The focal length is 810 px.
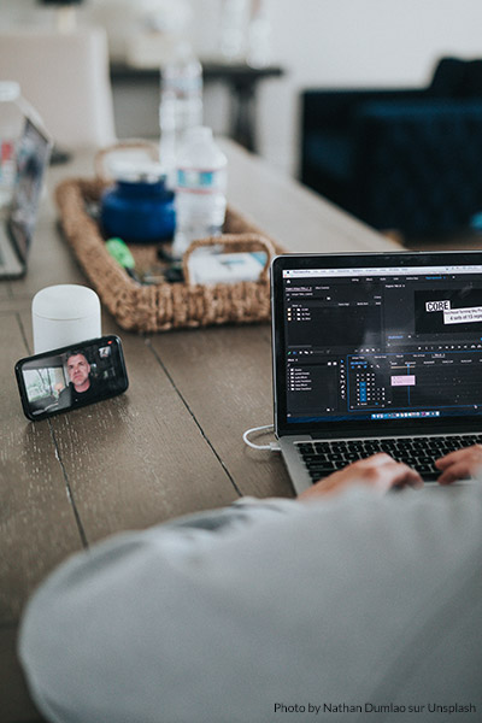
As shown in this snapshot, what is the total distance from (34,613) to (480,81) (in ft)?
12.7

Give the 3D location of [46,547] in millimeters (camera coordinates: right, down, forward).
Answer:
(-196, 188, 812)

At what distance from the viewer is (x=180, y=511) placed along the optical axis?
2.86 feet

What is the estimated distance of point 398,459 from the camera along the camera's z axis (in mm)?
940

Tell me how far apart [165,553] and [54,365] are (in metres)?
0.57

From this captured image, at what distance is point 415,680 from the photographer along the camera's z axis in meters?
0.68

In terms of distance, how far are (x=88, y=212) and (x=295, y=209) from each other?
0.54 metres

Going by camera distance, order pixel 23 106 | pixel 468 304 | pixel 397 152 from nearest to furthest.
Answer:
pixel 468 304 → pixel 23 106 → pixel 397 152

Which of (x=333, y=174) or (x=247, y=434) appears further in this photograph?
(x=333, y=174)

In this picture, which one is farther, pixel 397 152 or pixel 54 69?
pixel 397 152

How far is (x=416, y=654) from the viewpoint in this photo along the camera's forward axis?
64 centimetres

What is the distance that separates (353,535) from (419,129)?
3.33 meters

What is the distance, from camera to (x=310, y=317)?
0.99 metres

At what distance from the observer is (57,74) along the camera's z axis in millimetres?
2721

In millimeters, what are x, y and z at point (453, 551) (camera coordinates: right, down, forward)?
(148, 132, 561)

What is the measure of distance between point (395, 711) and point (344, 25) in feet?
16.5

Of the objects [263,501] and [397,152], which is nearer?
[263,501]

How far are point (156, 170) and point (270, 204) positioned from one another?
1.26 feet

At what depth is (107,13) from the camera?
453 cm

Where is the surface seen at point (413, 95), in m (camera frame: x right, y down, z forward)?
(0.91, -1.40, 4.23)

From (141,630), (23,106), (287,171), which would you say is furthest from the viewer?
(287,171)

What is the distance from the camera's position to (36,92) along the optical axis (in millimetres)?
2701

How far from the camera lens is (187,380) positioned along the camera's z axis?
3.92ft
